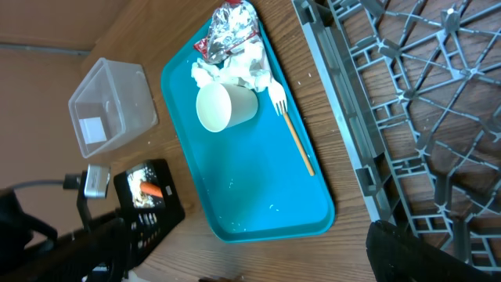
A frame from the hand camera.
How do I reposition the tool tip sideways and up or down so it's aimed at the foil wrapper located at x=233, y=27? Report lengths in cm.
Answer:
left: 2.6 centimetres and up: 6.6 centimetres
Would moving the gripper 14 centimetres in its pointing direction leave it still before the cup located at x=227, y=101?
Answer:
yep
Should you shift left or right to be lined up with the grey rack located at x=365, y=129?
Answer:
right
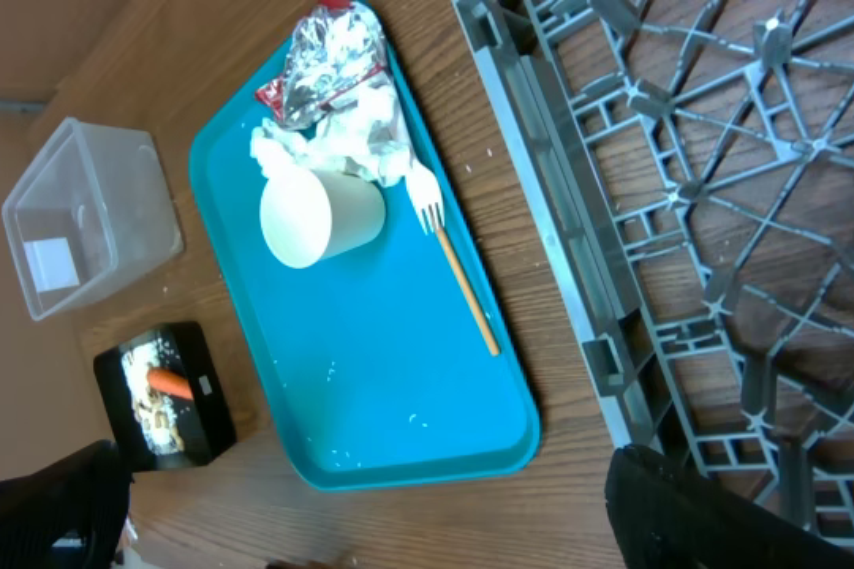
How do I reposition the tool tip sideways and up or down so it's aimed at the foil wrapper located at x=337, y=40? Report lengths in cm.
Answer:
left: 2.6 centimetres and up: 7.8 centimetres
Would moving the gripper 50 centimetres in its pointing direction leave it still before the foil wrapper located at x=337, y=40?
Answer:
nope
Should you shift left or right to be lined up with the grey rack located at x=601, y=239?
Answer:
right
